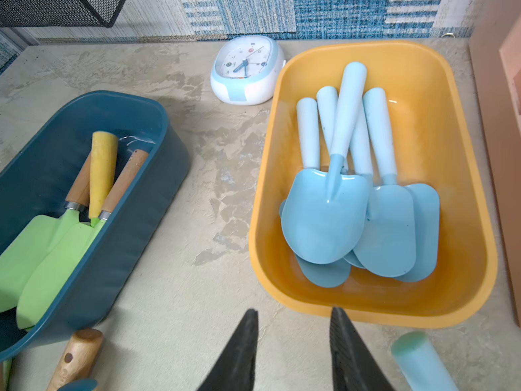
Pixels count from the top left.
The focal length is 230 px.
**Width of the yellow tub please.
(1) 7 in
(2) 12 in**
1

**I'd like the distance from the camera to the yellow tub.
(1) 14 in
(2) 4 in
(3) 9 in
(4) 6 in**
3

